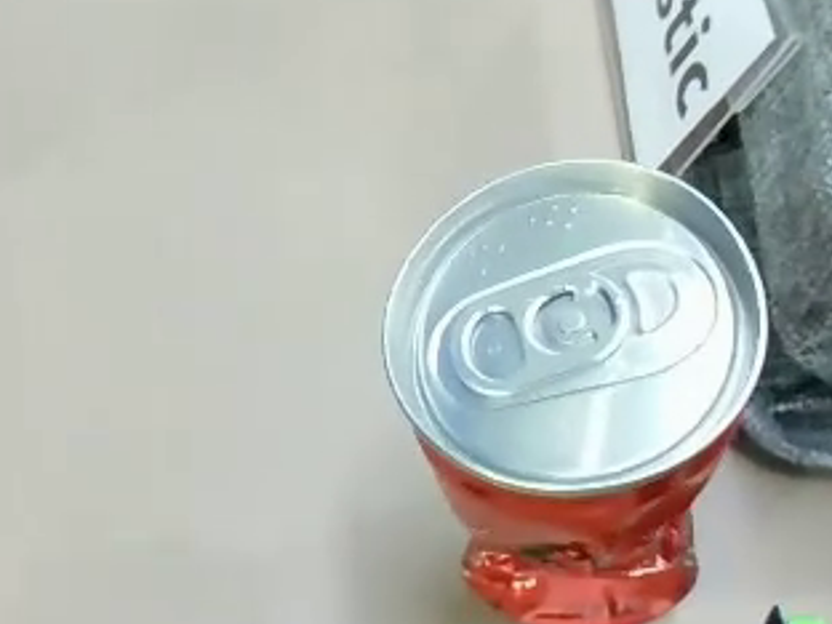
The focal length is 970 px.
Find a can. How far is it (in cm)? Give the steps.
Location: (574, 326)
Opposite edges: (386, 334), (729, 442)
Span in pixels = √((729 - 386)² + (442 - 334)²) = 360 px
Physical span ≈ 4.8 cm
Distance from the camera = focal length · physical span / span in pixels = 970 · 4.8 / 360 = 12.9 cm
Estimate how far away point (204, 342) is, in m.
0.261
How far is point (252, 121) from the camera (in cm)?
29.4
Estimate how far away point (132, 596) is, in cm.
23.2
